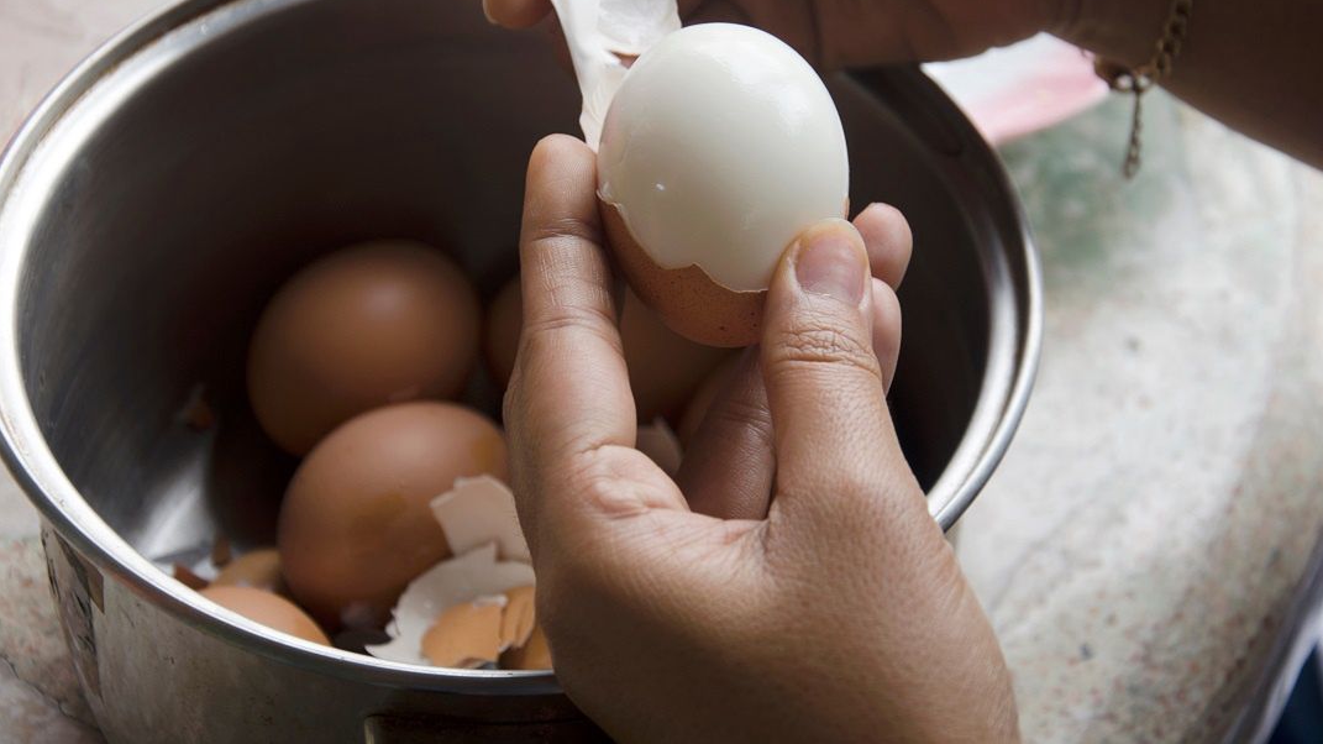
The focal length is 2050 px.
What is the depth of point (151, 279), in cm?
41.7
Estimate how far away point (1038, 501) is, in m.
0.420
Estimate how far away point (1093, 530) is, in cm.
41.5
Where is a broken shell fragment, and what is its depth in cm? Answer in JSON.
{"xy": [445, 597], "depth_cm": 38.4}
